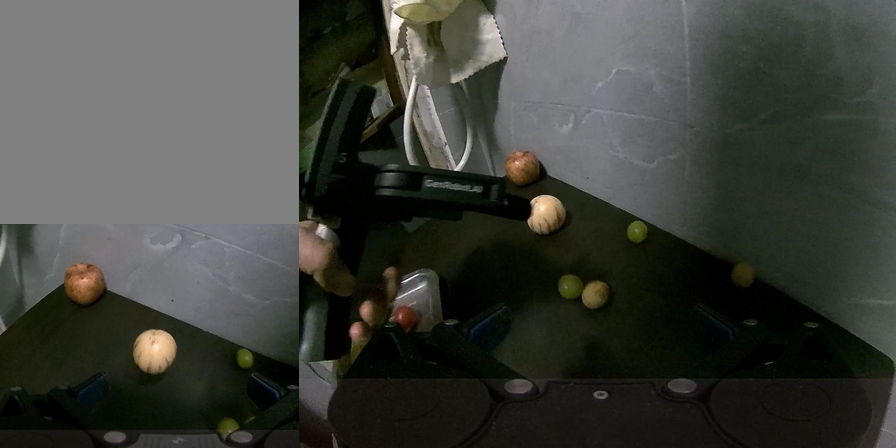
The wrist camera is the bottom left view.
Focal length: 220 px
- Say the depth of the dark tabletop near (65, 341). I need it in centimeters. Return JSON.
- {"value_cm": 25.9}
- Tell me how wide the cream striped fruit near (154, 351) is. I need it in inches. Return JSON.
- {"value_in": 1.9}
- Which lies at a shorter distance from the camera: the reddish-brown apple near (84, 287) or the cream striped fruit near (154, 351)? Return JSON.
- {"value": "cream striped fruit"}
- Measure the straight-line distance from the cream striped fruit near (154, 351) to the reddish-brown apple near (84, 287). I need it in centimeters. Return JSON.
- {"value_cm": 14.2}
